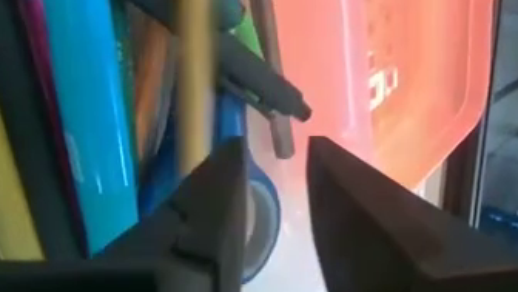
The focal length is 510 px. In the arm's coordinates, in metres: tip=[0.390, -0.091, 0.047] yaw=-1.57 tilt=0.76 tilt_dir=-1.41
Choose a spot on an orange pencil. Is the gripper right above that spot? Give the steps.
Orange pencil: at (193, 22)
Spot straight below the gripper: (171, 114)
Error right in the picture ~ 0.004 m
Error up in the picture ~ 0.025 m
Picture right, in the arm's axes = (cos(yaw), sin(yaw)) = (cos(-1.57), sin(-1.57)) = (0.001, -1.000)
Picture up, in the arm's axes = (-sin(yaw), cos(yaw)) = (1.000, 0.001)
Move = error right * picture right + error up * picture up = 0.004 * (0.001, -1.000) + 0.025 * (1.000, 0.001) = (0.025, -0.004) m
New position = tip + move = (0.390, -0.091) + (0.025, -0.004) = (0.415, -0.095) m
Distance to move = sqrt(0.025**2 + (-0.004)**2) = 0.025 m
Lined up (within 0.02 m)? 0.025 >= 0.02, so no
